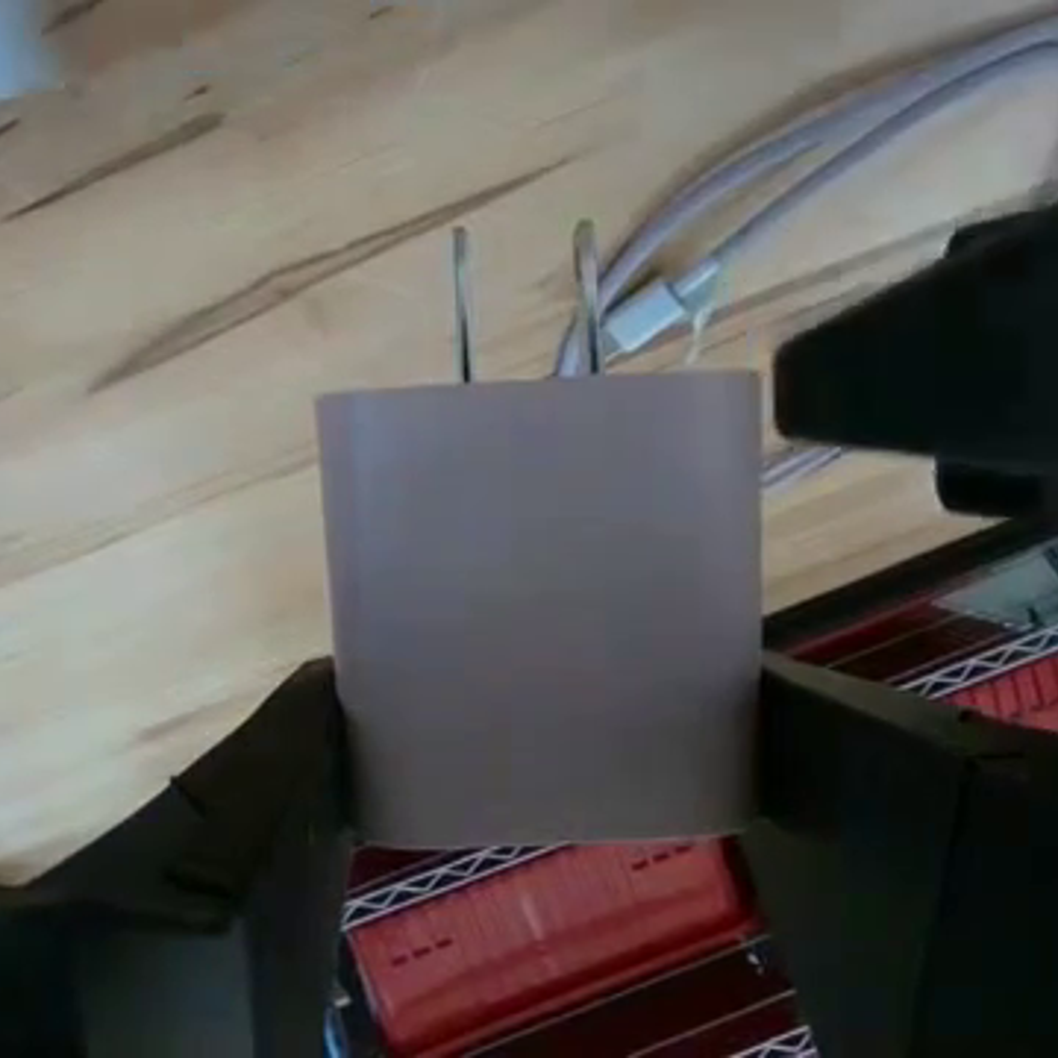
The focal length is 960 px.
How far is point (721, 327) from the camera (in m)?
0.27
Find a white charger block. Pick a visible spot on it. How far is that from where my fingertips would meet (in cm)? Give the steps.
Where the fingertips would meet: at (507, 696), depth ≈ 10.9 cm
White charger block: at (545, 504), depth ≈ 8.3 cm
Ahead = object depth - fingertip depth = 8.3 - 10.9 = -2.6 cm
Right of the fingertips ≈ 0.1 cm
Down from the fingertips ≈ -2.1 cm
Straight-line distance = √(ahead² + right² + down²) = √((-2.6)² + 0.1² + (-2.1)²) = 3.3 cm
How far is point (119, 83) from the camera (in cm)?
13.3
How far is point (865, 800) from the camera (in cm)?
7.1
